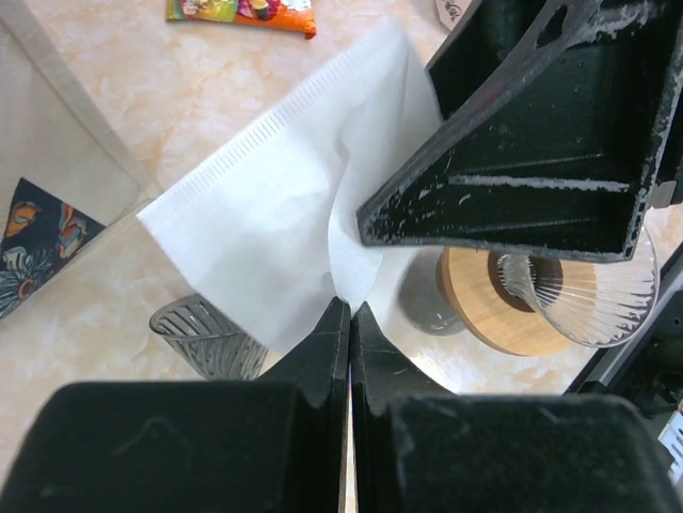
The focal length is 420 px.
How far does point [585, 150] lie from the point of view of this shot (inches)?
4.4 in, roughly.
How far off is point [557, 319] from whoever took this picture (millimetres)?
283 mm.
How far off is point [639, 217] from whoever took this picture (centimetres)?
Depth: 10.7 cm.
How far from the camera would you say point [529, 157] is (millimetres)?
Point [529, 157] sits about 116 mm away.
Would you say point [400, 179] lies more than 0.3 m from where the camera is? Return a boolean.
false
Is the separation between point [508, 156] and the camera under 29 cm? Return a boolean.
true
